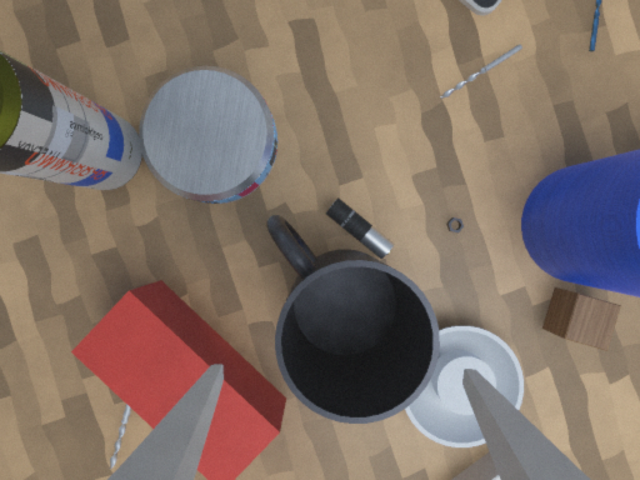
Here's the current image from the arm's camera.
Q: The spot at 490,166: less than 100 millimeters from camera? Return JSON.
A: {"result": false}
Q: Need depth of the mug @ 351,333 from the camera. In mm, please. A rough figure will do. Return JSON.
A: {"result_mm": 312}
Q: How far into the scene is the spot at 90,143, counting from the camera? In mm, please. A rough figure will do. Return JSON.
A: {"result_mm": 240}
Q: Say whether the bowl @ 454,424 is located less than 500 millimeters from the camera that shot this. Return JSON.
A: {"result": true}
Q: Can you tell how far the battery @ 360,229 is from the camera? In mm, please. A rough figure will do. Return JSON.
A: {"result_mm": 300}
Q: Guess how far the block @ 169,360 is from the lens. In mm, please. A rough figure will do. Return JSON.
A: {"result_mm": 263}
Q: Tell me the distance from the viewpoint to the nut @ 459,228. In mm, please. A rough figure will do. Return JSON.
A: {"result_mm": 311}
